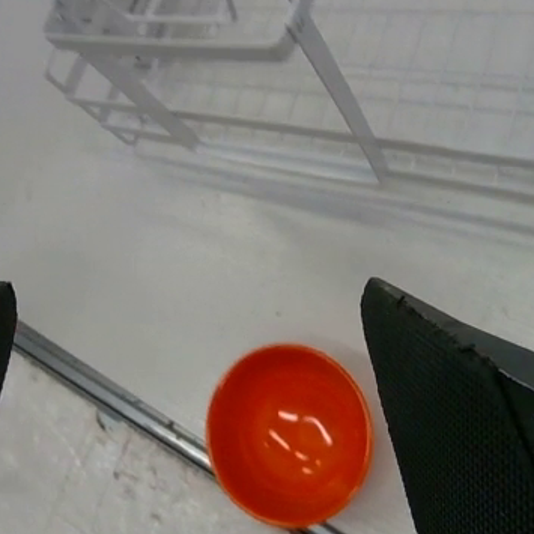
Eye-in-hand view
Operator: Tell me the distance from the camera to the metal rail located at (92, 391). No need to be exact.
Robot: 20 inches
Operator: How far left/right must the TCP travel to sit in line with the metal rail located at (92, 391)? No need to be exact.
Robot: 3 inches to the left
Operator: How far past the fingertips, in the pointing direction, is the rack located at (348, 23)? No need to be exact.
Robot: 15 inches
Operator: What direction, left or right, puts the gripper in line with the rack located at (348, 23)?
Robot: right
